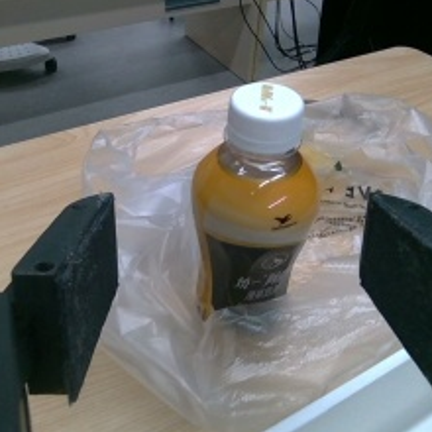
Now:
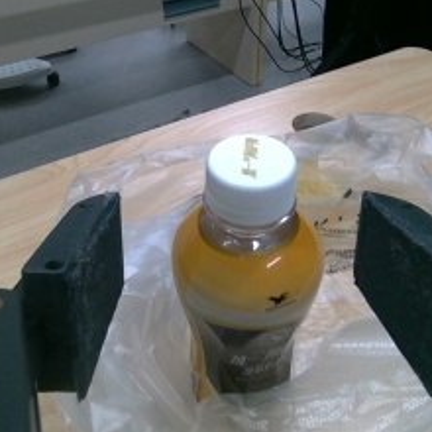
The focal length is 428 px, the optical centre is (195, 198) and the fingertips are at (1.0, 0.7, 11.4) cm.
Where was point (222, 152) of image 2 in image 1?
[243, 94]
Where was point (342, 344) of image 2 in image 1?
[333, 265]
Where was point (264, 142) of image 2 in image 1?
[278, 89]
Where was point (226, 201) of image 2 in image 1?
[245, 131]
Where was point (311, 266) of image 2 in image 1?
[310, 198]
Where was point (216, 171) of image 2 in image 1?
[239, 107]
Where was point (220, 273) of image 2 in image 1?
[236, 196]
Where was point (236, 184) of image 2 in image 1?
[255, 116]
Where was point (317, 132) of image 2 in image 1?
[314, 108]
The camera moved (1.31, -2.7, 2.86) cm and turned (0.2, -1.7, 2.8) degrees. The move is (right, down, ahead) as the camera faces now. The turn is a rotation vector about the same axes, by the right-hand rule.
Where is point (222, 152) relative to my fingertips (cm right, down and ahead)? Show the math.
Same point in image 1: (243, 94)
Lens distortion: small
Corrected for the turn = (243, 94) rotated by (-0.2, 1.7, -2.8) degrees = (251, 93)
Shift in y = 93 - 152 = -59 px
Pixels from centre = 93 - 198 = -105 px
Depth = (focal length · move down - pixels from centre · move ahead) / shift = (428 · (-2.7) - (-105) · 2.86) / (-59) = (-1155.6 - (-300.3)) / (-59) = -855.3 / (-59) = 14.5 cm
Right of the camera = (x - centre x) · depth / focal length = (222 - 195) · 14.5 / 428 = 0.9 cm
Down from the camera = (y - centre y) · depth / focal length = (152 - 198) · 14.5 / 428 = -1.6 cm
From the fingertips = (right, down, depth) - fingertips = (0.9, -1.6, 14.5) - (1.0, 0.7, 11.4) = (-0.1, -2.3, 3.1) cm
Between the fingers? no
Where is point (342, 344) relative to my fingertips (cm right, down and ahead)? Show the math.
Same point in image 1: (333, 265)
Lens distortion: small
Corrected for the turn = (333, 265) rotated by (-0.2, 1.7, -2.8) degrees = (350, 260)
Shift in y = 260 - 344 = -84 px
Pixels from centre = 260 - 198 = 62 px
Depth = (focal length · move down - pixels from centre · move ahead) / shift = (428 · (-2.7) - 62 · 2.86) / (-84) = (-1155.6 - 177.32) / (-84) = -1332.92 / (-84) = 15.9 cm
Right of the camera = (x - centre x) · depth / focal length = (342 - 195) · 15.9 / 428 = 5.5 cm
Down from the camera = (y - centre y) · depth / focal length = (344 - 198) · 15.9 / 428 = 5.4 cm
From the fingertips = (right, down, depth) - fingertips = (5.5, 5.4, 15.9) - (1.0, 0.7, 11.4) = (4.5, 4.7, 4.5) cm
Between the fingers? no
